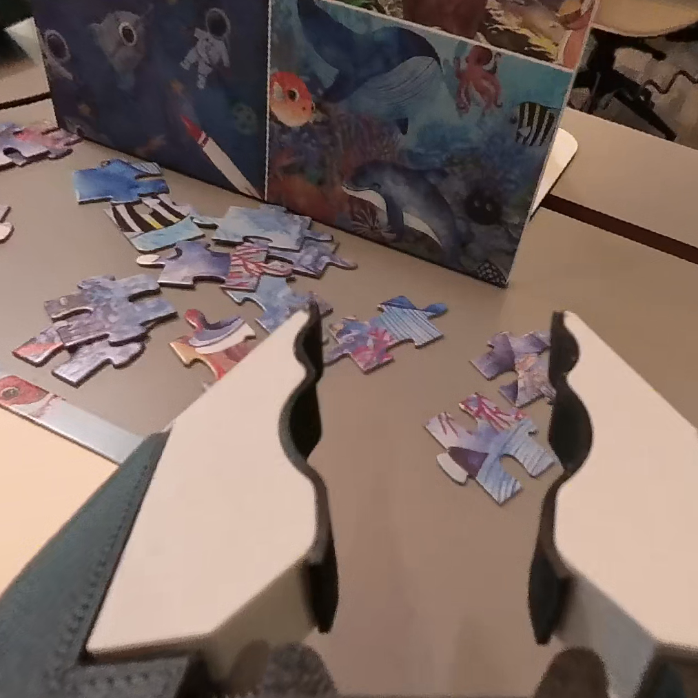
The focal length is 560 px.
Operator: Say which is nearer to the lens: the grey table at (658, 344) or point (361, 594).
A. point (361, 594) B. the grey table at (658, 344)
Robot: A. point (361, 594)
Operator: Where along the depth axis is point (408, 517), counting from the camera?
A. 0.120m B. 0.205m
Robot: B. 0.205m
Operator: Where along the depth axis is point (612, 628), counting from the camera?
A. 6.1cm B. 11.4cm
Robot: A. 6.1cm
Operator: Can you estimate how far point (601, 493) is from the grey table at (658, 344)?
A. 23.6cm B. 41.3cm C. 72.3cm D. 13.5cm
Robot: A. 23.6cm
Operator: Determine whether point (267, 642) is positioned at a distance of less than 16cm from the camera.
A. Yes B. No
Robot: A. Yes
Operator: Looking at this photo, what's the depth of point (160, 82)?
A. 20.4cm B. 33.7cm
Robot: B. 33.7cm
